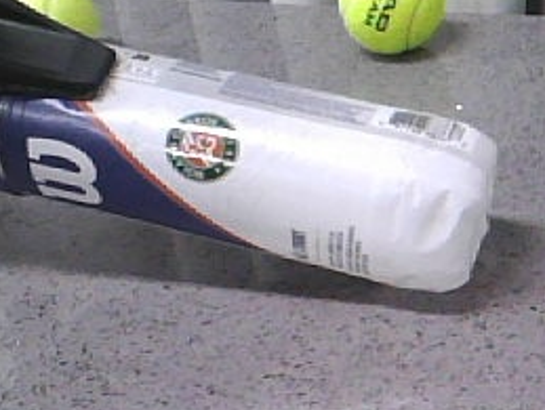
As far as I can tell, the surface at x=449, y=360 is 16 inches from the camera.
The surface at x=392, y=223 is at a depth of 16 inches.
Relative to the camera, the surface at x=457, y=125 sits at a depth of 17 inches.
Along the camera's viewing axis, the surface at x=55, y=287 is 20 inches out.
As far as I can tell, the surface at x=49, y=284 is 20 inches from the camera.
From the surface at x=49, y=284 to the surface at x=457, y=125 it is 8 inches.
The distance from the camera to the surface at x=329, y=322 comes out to 17 inches.
